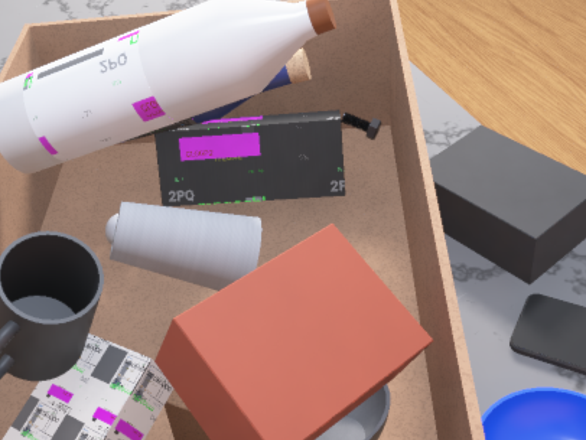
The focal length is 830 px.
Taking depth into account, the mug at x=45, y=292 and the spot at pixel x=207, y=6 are 26.6cm apart.
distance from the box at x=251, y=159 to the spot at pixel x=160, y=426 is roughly 27.8cm
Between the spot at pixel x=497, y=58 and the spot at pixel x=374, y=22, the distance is 173.7cm.
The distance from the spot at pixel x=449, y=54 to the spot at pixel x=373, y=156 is 172.7cm.
